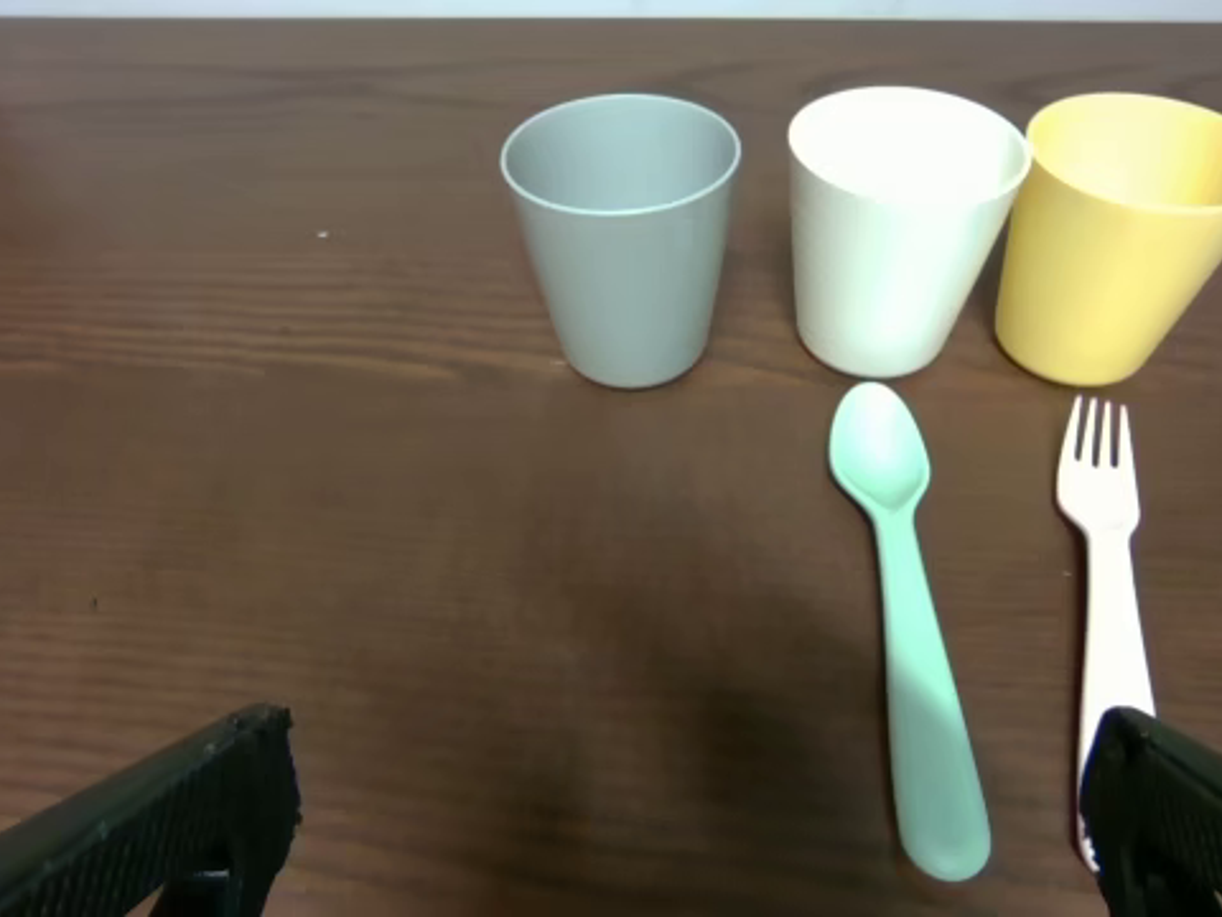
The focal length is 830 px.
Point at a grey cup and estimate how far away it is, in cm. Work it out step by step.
Pixel: (617, 161)
Edges: (621, 95), (621, 385)
Span in the image = 385 − 95 = 290 px
True span ≈ 10.2 cm
Distance from the camera = focal length × true span ÷ span in the image = 830 × 10.2 ÷ 290 = 29.2 cm
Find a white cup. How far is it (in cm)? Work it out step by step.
Pixel: (907, 154)
Edges: (910, 90), (910, 370)
Span in the image = 370 − 90 = 280 px
True span ≈ 9.9 cm
Distance from the camera = focal length × true span ÷ span in the image = 830 × 9.9 ÷ 280 = 29.3 cm
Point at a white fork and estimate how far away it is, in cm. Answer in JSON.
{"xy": [1093, 480], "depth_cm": 27.7}
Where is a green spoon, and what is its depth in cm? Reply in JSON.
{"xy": [879, 449], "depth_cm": 28.1}
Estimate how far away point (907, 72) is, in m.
0.490
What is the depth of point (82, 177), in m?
0.423
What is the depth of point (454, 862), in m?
0.204
